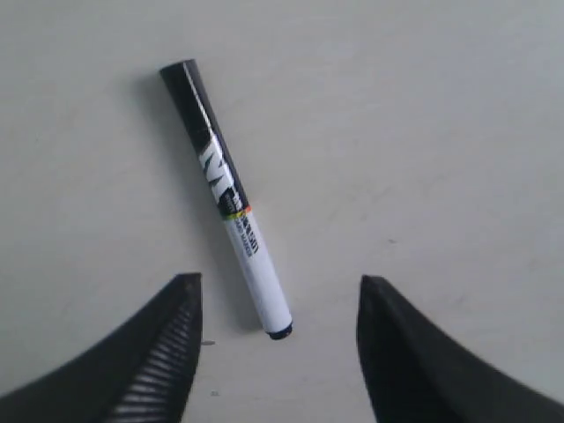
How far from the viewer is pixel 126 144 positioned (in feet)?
0.671

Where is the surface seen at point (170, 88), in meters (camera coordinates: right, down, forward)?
(-0.048, -0.046, 0.192)

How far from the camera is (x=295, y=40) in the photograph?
197 millimetres

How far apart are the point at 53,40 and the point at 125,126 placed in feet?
0.154

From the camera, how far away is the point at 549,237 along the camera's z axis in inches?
8.85

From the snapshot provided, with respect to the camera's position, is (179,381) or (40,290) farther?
(40,290)

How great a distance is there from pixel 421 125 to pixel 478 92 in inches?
1.18

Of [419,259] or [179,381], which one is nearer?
[179,381]

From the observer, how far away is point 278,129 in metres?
0.206

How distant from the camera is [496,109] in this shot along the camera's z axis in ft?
0.683

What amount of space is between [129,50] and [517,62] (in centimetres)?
17.8

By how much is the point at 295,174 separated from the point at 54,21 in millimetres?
126

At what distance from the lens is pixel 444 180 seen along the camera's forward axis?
8.48 inches

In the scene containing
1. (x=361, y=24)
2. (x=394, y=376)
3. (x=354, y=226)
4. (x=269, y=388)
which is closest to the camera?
(x=394, y=376)

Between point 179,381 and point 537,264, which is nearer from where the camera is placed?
point 179,381

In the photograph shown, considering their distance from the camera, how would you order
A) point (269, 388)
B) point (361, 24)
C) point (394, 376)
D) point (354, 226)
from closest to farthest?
point (394, 376) → point (361, 24) → point (354, 226) → point (269, 388)

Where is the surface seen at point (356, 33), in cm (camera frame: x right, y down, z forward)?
(3.4, -7.2, 19.8)

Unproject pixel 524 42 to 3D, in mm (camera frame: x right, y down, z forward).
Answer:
(113, -69, 202)

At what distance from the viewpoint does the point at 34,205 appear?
21.0 cm

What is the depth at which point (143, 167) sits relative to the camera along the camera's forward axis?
0.680ft

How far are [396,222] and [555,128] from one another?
0.088 meters

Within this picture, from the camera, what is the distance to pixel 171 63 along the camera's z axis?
0.197 meters

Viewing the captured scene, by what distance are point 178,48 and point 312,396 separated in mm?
194
